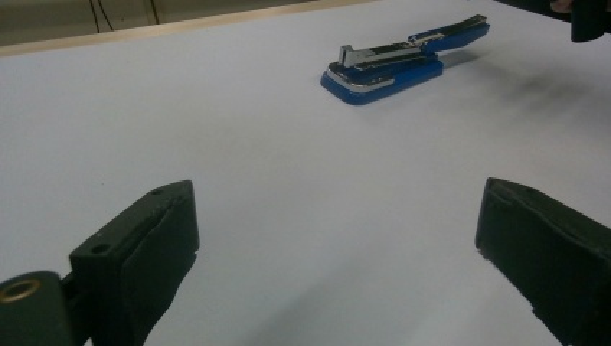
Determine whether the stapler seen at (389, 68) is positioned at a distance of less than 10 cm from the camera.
no
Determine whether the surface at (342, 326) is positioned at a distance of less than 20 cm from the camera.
yes
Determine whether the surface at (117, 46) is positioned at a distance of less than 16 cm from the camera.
no
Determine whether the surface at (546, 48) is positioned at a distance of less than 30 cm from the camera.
no
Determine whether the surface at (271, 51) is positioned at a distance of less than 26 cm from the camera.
no
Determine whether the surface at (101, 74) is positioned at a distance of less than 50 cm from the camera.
yes
